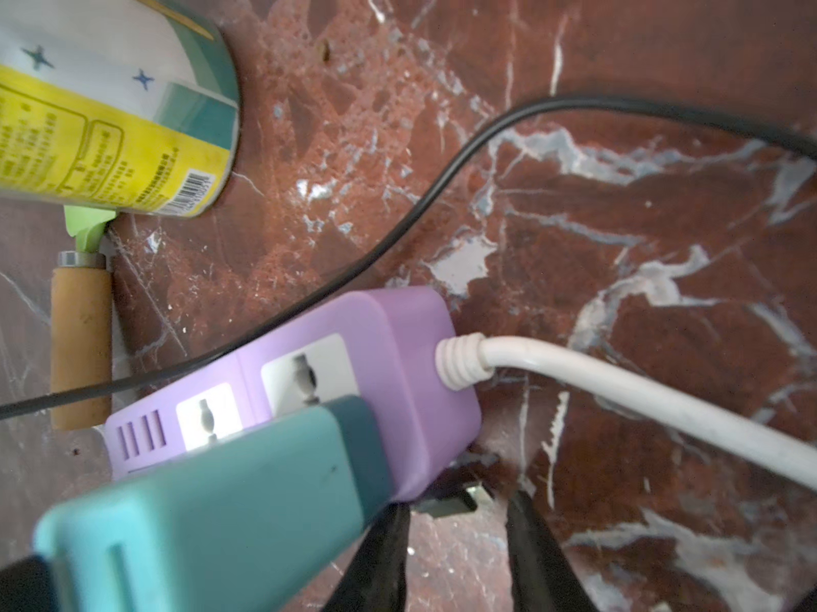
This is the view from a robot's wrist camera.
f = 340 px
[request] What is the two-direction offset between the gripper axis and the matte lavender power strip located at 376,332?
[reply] Left 1.9 cm, up 4.7 cm.
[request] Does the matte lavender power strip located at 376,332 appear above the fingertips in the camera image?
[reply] Yes.
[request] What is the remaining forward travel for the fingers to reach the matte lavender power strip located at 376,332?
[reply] 0.7 cm.
